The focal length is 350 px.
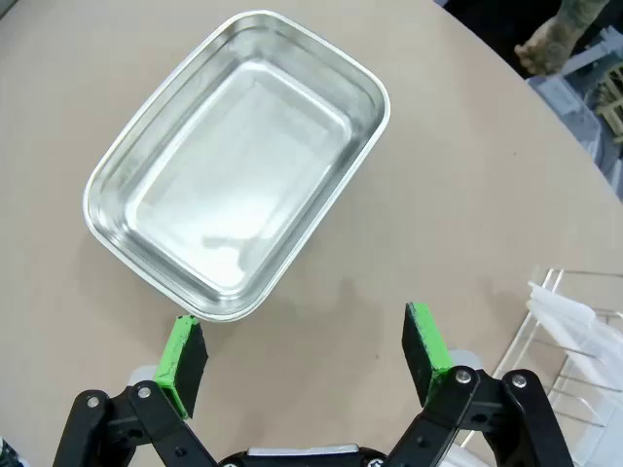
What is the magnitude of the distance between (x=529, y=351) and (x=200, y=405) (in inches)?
11.39

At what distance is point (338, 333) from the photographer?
0.811ft

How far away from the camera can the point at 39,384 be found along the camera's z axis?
20.0cm

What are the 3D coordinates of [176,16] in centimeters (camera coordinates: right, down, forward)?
(-12.1, -19.5, 24.8)

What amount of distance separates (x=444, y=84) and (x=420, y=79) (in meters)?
0.026

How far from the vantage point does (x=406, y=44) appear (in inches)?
11.20

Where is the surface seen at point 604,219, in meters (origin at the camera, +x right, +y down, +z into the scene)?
(0.342, -0.025, 0.321)

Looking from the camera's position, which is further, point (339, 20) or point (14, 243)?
point (339, 20)

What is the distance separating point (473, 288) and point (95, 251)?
0.968ft

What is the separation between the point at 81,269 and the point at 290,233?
15.8 cm

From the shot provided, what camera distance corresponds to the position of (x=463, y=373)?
93mm

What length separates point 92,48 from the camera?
23.3 centimetres

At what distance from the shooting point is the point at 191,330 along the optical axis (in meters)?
0.119

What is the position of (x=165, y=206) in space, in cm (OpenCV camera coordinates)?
(-10.5, -2.4, 23.3)

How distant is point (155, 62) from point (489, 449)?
0.449 meters

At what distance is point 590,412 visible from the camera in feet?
0.976

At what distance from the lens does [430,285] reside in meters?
0.264

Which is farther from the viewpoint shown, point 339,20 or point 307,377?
point 339,20

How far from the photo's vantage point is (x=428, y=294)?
26.3 centimetres

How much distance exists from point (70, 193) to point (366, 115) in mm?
234

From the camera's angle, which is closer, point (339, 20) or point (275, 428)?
point (275, 428)
